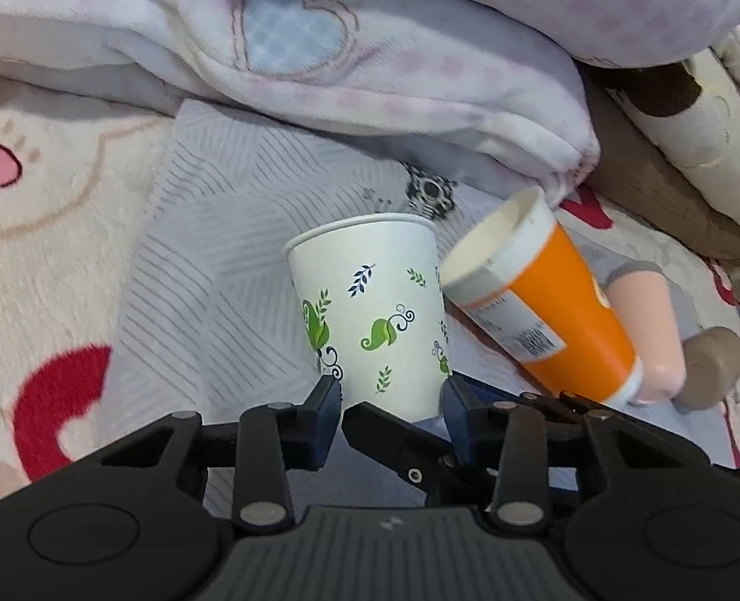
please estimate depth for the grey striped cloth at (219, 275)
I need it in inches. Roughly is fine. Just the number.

8

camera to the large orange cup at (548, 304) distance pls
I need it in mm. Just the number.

214

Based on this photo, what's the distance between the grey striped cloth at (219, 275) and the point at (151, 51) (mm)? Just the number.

131

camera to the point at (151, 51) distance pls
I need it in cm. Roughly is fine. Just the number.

19

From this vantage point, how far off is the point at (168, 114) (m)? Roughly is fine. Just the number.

0.23

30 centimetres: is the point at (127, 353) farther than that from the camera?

No

